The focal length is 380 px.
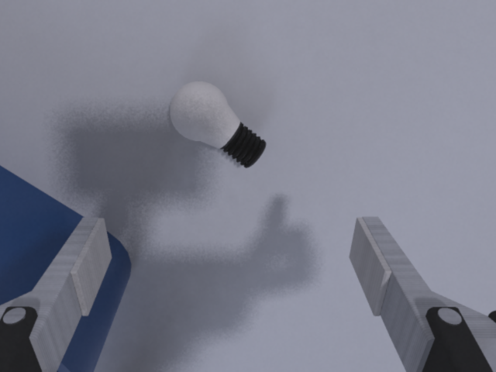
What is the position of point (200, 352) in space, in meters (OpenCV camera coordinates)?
(-0.035, 0.124, 0.281)

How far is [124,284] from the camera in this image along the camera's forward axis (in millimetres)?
227

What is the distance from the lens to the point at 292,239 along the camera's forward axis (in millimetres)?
231

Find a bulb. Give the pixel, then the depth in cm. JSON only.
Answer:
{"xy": [214, 122], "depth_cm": 16.8}

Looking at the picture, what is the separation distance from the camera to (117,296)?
0.213 m

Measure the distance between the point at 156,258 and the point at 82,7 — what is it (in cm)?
14.6

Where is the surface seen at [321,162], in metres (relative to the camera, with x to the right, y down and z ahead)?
(0.039, -0.013, 0.206)

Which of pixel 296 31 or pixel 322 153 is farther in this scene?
pixel 322 153

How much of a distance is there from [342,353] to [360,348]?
0.044ft

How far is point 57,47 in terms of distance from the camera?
6.91 inches

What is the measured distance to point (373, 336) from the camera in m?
0.272

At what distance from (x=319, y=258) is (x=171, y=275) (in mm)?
95

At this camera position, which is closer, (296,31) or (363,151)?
(296,31)

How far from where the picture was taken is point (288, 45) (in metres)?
0.177

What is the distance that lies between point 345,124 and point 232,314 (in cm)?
14.9

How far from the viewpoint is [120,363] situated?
0.944ft

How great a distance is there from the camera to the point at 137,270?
242mm
